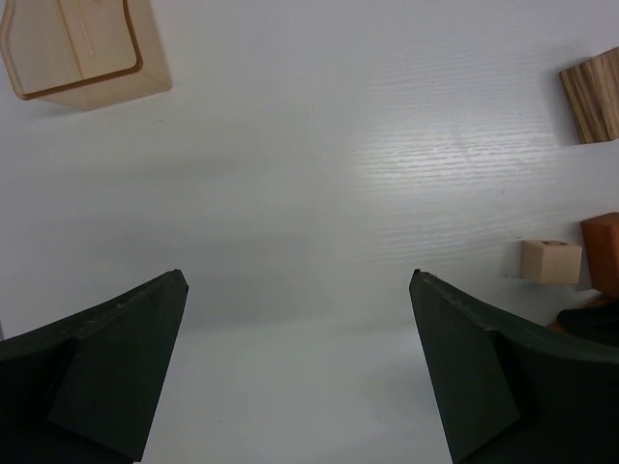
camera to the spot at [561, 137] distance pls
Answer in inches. roughly 11.6 inches
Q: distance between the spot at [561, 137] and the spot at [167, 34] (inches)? roughly 12.3 inches
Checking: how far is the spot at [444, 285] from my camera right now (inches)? roughly 4.8 inches
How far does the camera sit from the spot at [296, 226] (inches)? roughly 12.0 inches
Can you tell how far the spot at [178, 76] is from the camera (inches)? roughly 11.3 inches
